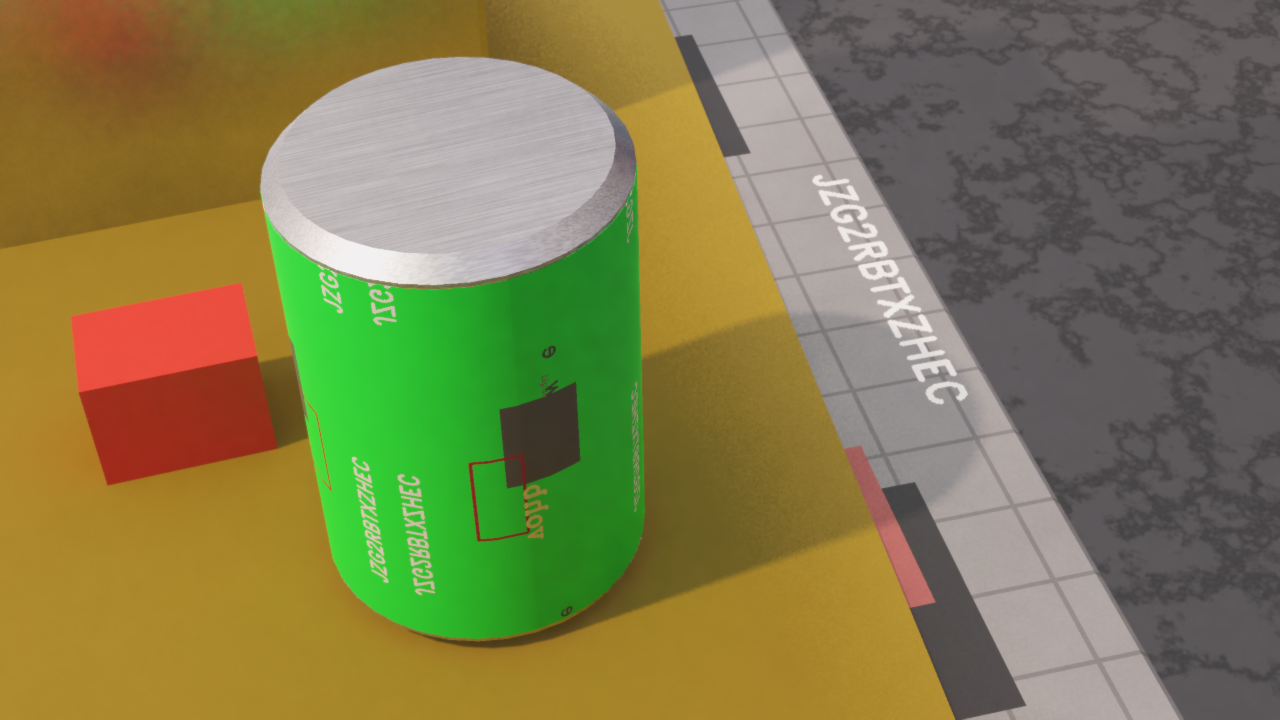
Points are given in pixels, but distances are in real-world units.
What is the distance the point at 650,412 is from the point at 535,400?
0.345 feet

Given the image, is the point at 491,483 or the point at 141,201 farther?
the point at 141,201

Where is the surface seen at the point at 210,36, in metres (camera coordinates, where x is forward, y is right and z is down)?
(0.485, -0.116, -0.088)

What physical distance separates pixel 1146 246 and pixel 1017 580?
113.4 centimetres

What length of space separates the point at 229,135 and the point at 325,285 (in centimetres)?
18.7

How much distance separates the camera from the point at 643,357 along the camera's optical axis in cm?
46.9

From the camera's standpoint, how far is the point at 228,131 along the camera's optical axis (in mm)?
505

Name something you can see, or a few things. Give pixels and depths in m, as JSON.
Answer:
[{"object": "block", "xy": [171, 383], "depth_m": 0.423}]

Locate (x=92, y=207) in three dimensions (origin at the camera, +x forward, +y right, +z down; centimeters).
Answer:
(50.8, -15.5, -4.3)

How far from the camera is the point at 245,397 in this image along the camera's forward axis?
0.43m

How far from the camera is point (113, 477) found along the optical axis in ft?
1.43

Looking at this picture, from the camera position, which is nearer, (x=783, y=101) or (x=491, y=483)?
(x=491, y=483)

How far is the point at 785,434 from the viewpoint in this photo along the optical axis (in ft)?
1.47

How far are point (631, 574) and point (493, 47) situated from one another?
0.23 meters

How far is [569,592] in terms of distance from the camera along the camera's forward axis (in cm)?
39.3

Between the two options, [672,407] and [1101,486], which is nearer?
[672,407]

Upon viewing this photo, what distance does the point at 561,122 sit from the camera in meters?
0.36

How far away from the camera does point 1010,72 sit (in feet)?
5.52
